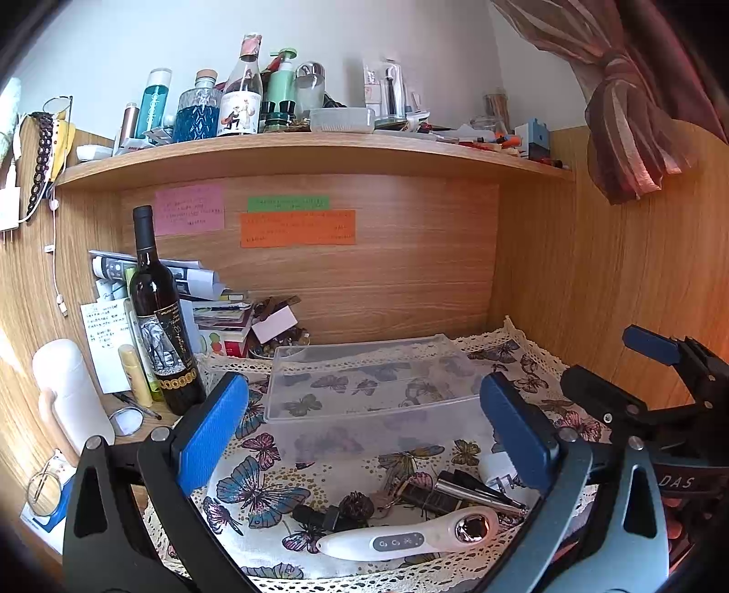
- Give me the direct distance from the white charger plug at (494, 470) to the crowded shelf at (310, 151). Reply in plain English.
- distance from the white charger plug at (494, 470) to the crowded shelf at (310, 151) is roughly 38.3cm
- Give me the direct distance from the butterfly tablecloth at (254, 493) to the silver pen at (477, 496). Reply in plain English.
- distance from the butterfly tablecloth at (254, 493) to the silver pen at (477, 496) is roughly 22.2cm
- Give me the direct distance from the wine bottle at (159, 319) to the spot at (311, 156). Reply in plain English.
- distance from the wine bottle at (159, 319) to the spot at (311, 156) is roughly 27.4cm
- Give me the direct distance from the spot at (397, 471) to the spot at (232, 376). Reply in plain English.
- distance from the spot at (397, 471) to the spot at (232, 376) is roughly 24.4cm
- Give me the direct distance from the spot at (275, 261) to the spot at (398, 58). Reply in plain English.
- distance from the spot at (275, 261) to the spot at (398, 58) is roughly 45.4cm
